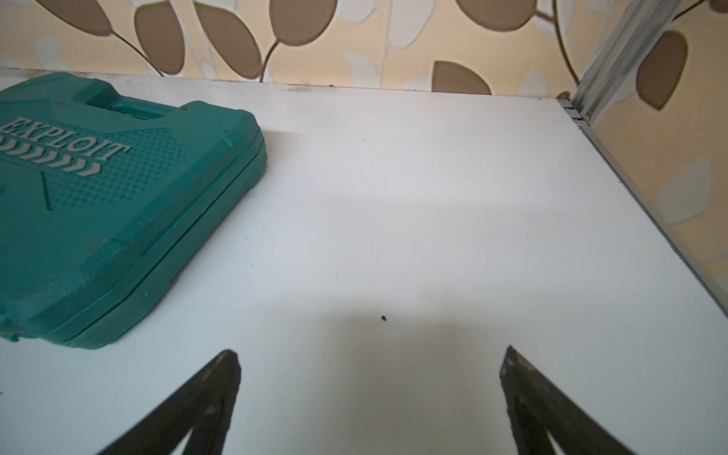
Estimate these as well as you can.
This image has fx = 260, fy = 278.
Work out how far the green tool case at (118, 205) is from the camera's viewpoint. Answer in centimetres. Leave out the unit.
15.9

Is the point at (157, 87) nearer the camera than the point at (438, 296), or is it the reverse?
point at (438, 296)

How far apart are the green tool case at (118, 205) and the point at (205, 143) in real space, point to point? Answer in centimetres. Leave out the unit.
6.9

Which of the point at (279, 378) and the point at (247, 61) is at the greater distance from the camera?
point at (247, 61)

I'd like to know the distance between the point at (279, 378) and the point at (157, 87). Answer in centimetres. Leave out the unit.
44.8

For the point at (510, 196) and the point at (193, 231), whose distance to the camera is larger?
point at (510, 196)

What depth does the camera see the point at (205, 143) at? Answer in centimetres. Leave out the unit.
20.0

